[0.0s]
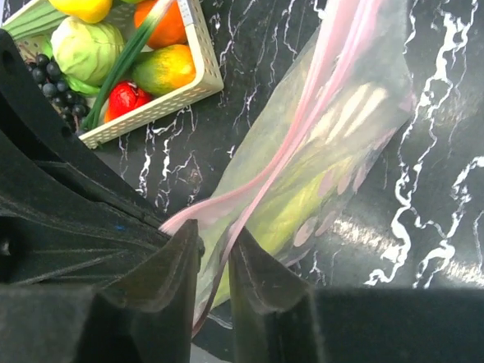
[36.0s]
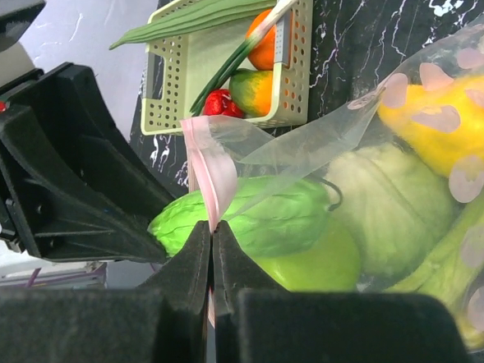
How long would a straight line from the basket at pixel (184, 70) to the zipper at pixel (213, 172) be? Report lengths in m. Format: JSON {"answer_m": 0.546}
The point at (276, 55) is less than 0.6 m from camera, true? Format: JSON {"answer": true}
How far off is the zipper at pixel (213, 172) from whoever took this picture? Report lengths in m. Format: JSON {"answer_m": 0.148}
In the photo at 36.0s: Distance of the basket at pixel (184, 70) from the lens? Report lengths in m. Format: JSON {"answer_m": 0.646}
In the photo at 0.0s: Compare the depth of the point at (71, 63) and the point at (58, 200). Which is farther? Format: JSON {"answer": "point at (71, 63)"}
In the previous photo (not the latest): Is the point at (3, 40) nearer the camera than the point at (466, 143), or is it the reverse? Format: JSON {"answer": "point at (3, 40)"}
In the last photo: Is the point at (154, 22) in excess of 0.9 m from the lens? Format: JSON {"answer": false}
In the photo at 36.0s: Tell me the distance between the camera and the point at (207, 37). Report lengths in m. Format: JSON {"answer_m": 0.610}
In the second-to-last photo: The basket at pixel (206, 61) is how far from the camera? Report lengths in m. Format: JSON {"answer_m": 0.414}
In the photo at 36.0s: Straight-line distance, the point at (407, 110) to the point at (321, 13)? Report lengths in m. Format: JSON {"answer_m": 0.260}
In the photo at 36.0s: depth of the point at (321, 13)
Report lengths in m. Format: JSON {"answer_m": 0.462}
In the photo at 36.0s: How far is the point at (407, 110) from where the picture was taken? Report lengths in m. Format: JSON {"answer_m": 0.262}
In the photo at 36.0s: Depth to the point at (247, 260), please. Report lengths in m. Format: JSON {"answer_m": 0.100}
